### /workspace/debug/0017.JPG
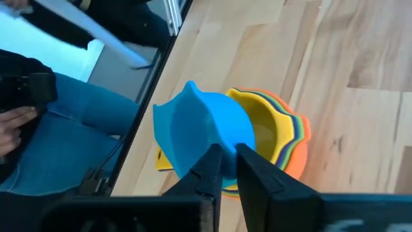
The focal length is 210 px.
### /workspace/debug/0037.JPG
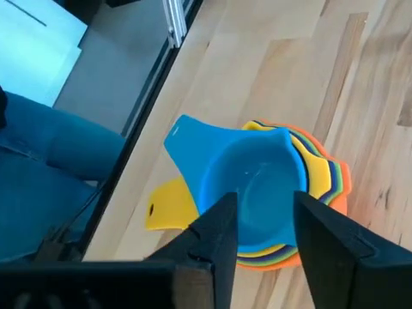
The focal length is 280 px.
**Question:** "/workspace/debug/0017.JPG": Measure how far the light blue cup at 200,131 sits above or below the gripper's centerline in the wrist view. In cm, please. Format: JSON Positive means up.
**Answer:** {"up_cm": 0.7}

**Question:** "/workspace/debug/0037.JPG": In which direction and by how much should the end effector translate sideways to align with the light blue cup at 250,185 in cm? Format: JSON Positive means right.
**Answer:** {"right_cm": -0.6}

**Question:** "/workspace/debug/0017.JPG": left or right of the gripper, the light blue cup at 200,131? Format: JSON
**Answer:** {"value": "left"}

